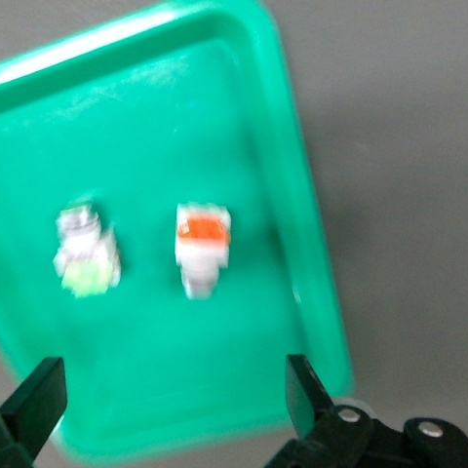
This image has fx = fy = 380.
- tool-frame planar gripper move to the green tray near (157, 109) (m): left by 0.02 / up by 0.14
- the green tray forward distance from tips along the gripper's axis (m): 0.11
